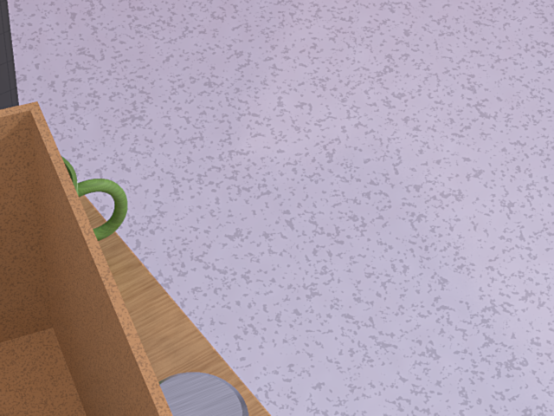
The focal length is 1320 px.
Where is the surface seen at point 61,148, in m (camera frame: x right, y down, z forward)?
(-0.385, -0.106, 2.358)

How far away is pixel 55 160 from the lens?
76.7cm

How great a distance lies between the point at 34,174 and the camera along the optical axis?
0.83 m

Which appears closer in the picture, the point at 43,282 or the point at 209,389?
the point at 209,389

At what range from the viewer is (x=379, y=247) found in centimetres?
225.0

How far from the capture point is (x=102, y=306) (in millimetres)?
730

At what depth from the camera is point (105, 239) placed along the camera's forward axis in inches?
40.03

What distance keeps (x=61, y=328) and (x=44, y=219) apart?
9.7 cm

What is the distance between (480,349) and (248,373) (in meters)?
0.38

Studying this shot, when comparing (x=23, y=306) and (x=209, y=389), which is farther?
(x=23, y=306)

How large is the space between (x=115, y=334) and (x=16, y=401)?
0.23m

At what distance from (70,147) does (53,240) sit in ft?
5.06

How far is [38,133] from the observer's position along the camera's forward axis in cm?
78.6

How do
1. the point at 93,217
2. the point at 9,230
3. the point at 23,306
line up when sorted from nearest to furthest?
the point at 9,230 → the point at 23,306 → the point at 93,217

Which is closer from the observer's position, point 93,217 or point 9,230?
point 9,230

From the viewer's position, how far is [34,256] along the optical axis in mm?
890

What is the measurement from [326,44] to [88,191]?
5.552 ft

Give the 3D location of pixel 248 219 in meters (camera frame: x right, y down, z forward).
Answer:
(-0.050, 0.020, 2.273)

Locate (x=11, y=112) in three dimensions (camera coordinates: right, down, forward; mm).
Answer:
(-159, -57, 791)

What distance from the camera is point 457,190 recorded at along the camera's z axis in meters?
2.35

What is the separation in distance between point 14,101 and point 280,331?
1067mm

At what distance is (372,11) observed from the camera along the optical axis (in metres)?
2.67

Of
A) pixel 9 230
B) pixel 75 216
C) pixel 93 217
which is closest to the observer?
pixel 75 216
